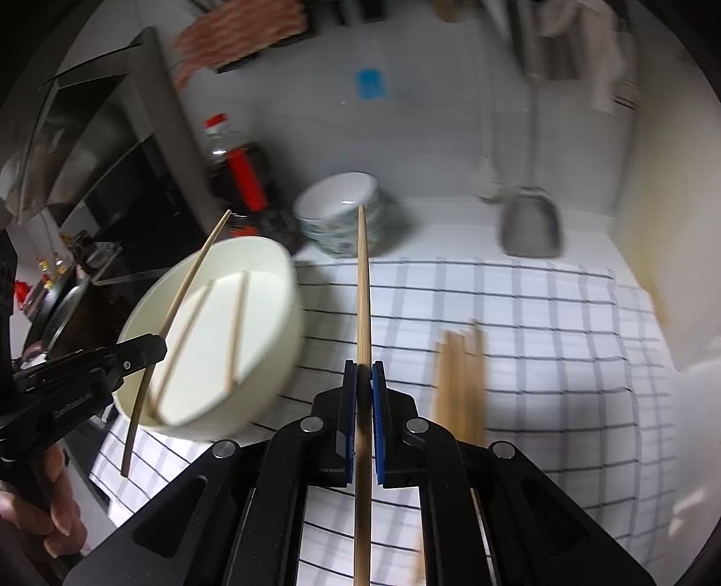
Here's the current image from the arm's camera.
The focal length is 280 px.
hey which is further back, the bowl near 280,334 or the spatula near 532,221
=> The more distant is the spatula.
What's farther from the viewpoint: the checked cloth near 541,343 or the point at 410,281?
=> My answer is the point at 410,281.
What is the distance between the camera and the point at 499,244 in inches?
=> About 14.4 in from the camera.
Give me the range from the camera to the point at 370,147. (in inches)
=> Roughly 14.0 in from the viewpoint.
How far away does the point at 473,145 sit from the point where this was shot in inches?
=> Approximately 12.4 in.
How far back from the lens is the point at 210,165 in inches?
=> Estimated at 12.4 in.
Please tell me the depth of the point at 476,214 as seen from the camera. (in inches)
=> About 15.3 in.
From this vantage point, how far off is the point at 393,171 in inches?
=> Around 14.9 in.
